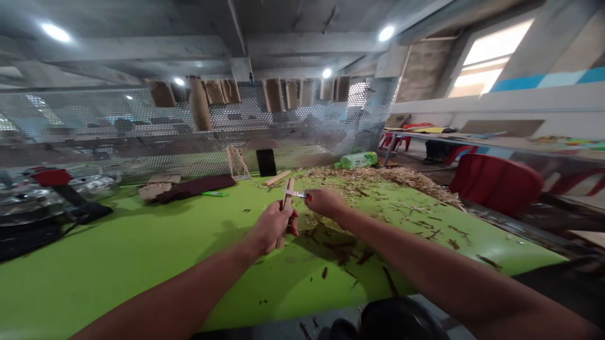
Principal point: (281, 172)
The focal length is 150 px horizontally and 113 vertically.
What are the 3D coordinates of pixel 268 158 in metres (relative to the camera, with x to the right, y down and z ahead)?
(-0.060, -0.086, 0.714)

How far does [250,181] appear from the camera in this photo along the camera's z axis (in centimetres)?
68.6

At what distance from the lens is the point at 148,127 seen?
248.7 centimetres

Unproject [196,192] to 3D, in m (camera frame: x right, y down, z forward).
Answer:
(-0.341, 0.107, 0.604)

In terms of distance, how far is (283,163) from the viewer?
34.37 inches

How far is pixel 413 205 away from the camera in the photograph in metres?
0.446

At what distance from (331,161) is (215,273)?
2.626ft

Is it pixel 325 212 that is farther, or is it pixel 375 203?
pixel 375 203

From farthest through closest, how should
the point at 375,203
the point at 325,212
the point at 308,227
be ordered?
the point at 375,203
the point at 308,227
the point at 325,212

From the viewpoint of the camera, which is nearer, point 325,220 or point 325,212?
point 325,212

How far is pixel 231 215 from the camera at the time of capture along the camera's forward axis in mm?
459

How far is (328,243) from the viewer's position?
1.102 feet

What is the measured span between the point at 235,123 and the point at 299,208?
5884mm

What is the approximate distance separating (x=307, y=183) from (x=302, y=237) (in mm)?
320

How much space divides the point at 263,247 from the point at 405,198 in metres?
0.494

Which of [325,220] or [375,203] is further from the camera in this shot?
[375,203]

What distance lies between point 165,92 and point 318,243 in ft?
2.479

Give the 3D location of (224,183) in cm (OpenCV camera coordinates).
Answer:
(-25.1, 6.4, 67.2)

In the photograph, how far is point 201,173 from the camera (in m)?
0.789

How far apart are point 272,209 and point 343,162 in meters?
0.582

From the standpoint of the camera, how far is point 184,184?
0.672 m

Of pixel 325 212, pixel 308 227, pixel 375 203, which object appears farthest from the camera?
pixel 375 203

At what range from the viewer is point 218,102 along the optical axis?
557mm
